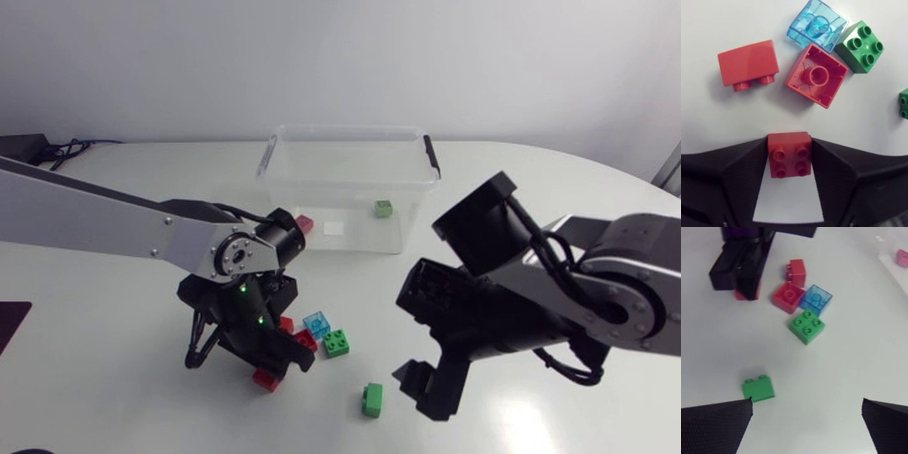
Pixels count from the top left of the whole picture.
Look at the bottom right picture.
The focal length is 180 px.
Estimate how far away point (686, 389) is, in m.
0.193
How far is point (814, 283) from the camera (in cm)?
25.9
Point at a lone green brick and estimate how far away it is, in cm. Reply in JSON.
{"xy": [758, 389], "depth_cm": 17.6}
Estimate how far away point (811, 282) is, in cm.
25.9
